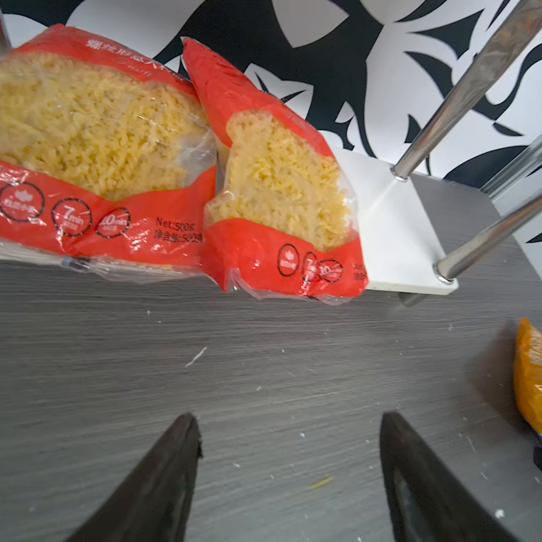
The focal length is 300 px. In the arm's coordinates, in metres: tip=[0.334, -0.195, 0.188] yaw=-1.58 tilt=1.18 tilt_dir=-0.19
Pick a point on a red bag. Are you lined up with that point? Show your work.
Red bag: pixel (280, 221)
Spot straight below the gripper: (188, 479)
Offset right in the picture ≈ 0.019 m
Offset up in the picture ≈ 0.141 m
Picture right, in the arm's axes = (cos(yaw), sin(yaw)) = (cos(-1.58), sin(-1.58)) = (-0.009, -1.000)
Picture up, in the arm's axes = (-sin(yaw), cos(yaw)) = (1.000, -0.009)
Move = offset right × picture right + offset up × picture up = 0.019 × (-0.009, -1.000) + 0.141 × (1.000, -0.009) = (0.141, -0.020) m
Goal = tip + move = (0.334, -0.195) + (0.141, -0.020) = (0.475, -0.215) m
Length of the move = √(0.141² + (-0.020)²) = 0.142 m
Lined up (within 0.02 m)? 0.142 ≥ 0.02, so no
